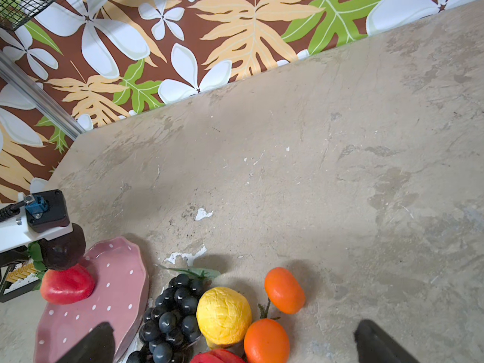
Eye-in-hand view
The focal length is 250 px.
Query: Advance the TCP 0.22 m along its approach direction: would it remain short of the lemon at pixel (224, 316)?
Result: no
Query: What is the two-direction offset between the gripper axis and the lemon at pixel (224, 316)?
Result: 0.008 m left, 0.120 m down
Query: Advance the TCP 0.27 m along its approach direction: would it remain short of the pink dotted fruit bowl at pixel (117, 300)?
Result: no
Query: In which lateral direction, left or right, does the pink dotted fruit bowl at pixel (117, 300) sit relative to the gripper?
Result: left
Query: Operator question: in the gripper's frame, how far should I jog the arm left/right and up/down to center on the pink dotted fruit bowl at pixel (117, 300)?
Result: 0.165 m left, 0.200 m down
